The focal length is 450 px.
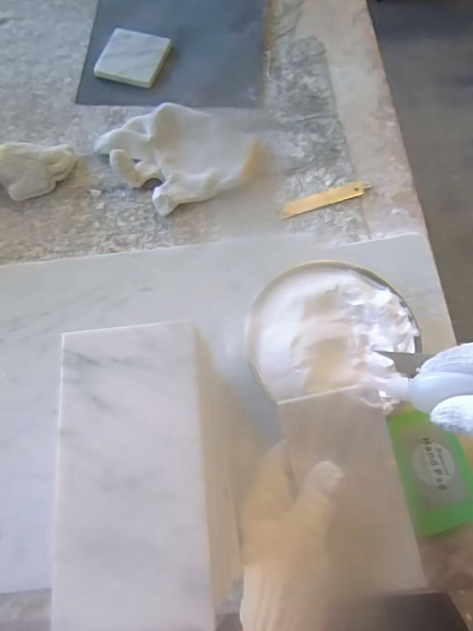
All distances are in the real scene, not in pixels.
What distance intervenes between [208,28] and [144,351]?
51.4cm

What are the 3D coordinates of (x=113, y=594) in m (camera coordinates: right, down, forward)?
(-0.059, 0.133, 0.215)

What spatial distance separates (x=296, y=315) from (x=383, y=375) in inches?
3.52

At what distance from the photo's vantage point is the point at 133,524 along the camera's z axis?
0.227 meters

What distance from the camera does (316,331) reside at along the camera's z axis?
39.3 centimetres

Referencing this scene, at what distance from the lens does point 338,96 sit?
551 mm

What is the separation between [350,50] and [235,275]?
0.343 metres

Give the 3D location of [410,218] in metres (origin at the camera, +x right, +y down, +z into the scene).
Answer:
(0.190, -0.106, 0.494)

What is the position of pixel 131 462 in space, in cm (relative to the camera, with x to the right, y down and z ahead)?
(-5.5, 7.7, 23.8)

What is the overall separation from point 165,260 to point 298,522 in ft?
0.919

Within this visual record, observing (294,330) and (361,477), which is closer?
(361,477)

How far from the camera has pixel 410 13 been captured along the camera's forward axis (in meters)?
1.552

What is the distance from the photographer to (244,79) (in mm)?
552

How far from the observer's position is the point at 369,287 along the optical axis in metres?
0.408

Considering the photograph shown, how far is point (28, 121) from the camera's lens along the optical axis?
54.8 cm

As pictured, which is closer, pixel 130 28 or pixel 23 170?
pixel 23 170

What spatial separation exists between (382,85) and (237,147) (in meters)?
0.201

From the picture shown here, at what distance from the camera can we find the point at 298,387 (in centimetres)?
37.2

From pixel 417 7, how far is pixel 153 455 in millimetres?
1837

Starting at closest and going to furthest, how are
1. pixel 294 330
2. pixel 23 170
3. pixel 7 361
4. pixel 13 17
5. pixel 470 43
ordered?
pixel 294 330, pixel 7 361, pixel 23 170, pixel 13 17, pixel 470 43

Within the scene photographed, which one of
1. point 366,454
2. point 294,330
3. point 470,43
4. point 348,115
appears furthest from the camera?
point 470,43

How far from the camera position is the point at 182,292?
458mm

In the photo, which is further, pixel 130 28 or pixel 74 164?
pixel 130 28
